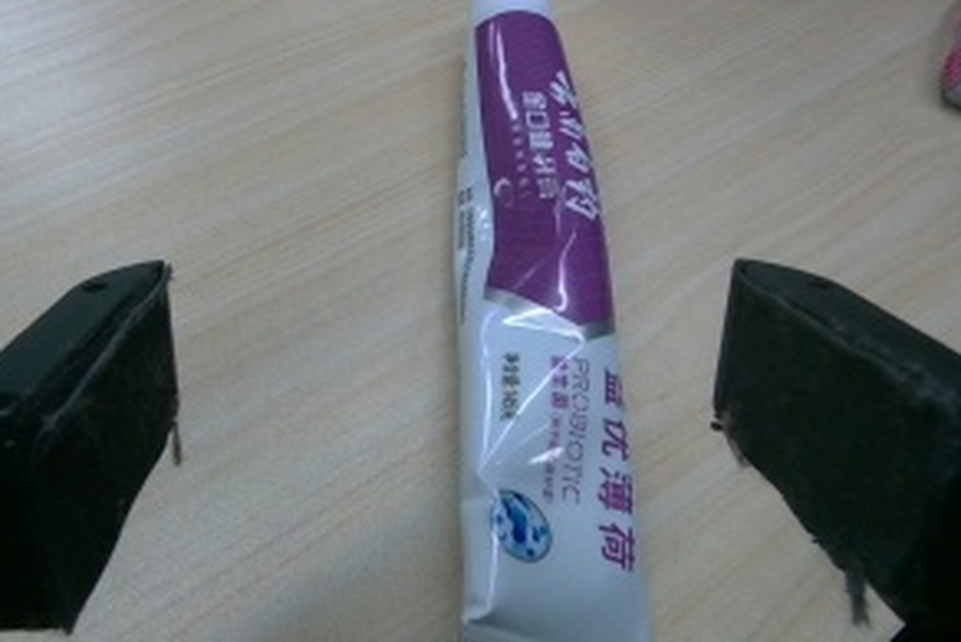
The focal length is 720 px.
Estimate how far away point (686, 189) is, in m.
0.211
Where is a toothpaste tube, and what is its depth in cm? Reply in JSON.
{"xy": [554, 584], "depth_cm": 12.1}
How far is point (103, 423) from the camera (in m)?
0.076
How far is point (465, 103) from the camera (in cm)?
21.3
